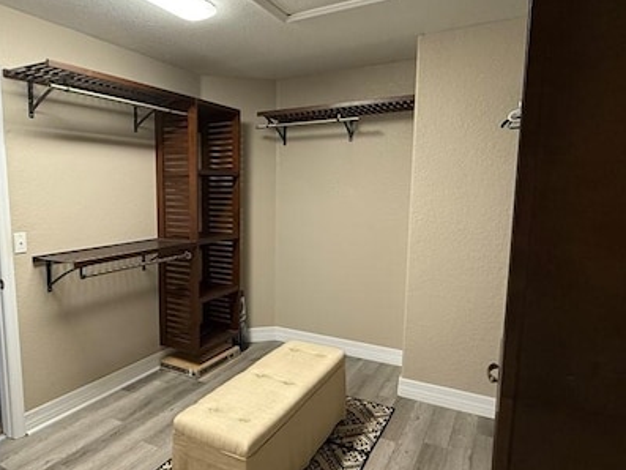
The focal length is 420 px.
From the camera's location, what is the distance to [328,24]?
8.69ft

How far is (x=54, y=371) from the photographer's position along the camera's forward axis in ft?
7.94

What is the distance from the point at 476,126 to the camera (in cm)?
287

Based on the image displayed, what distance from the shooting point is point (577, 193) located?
0.79 metres

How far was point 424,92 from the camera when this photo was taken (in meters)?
2.97

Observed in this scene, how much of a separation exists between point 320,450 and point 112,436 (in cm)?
123

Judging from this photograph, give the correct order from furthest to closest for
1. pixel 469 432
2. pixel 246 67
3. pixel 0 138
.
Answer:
pixel 246 67 > pixel 469 432 > pixel 0 138

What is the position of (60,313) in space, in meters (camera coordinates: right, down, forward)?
(-1.62, 0.50, 2.46)

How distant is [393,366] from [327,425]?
4.78 feet

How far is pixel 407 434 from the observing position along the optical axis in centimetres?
269

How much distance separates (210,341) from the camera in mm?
3476

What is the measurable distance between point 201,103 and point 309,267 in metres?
1.76

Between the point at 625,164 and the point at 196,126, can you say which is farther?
the point at 196,126

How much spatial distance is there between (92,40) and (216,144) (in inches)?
50.0

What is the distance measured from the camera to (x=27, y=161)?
87.4 inches

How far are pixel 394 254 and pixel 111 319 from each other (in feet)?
7.56

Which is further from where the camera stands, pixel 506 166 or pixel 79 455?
pixel 506 166

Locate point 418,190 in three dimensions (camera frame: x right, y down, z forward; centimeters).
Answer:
(67, -30, 305)

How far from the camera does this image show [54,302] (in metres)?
2.42

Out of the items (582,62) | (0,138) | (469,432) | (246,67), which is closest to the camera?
(582,62)

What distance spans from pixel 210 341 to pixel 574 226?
3.12m

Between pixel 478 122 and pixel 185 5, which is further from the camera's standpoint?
pixel 478 122

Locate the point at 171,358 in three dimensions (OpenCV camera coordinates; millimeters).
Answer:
(-1202, 1037, 3358)
